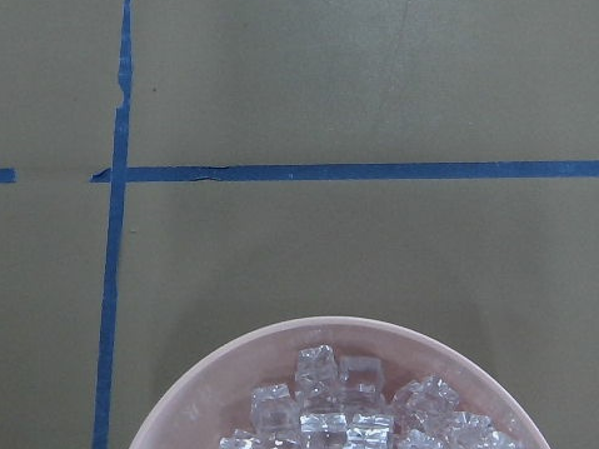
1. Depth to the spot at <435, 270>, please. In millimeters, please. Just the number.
355
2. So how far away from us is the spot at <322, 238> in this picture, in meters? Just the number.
0.364
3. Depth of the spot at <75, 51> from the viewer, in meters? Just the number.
0.396
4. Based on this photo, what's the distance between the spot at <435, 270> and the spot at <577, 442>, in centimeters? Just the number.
12.5
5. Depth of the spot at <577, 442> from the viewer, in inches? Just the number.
13.2
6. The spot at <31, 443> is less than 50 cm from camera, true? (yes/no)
yes
